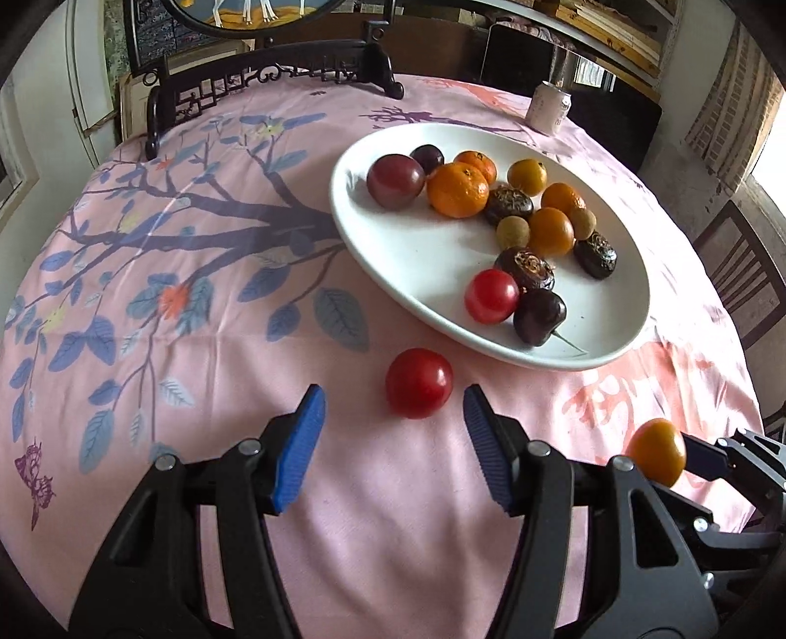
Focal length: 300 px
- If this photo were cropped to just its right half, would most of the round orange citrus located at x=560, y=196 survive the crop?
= yes
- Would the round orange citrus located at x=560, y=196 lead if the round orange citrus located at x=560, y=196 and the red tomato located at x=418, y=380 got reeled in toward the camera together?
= no
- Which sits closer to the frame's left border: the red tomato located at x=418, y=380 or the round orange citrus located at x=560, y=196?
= the red tomato
